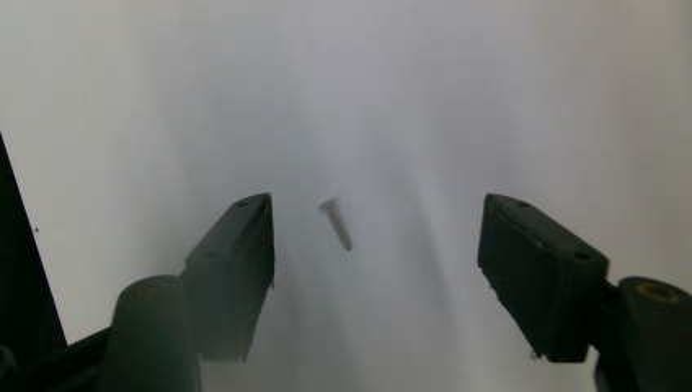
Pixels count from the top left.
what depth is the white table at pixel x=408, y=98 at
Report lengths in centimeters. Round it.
Somewhere near 16 cm.

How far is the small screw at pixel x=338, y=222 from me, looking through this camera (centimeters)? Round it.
16 cm, roughly.

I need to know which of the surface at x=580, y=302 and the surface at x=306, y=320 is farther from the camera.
The surface at x=306, y=320.

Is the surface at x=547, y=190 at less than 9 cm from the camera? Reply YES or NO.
NO.

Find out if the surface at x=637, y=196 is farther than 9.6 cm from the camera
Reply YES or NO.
YES.

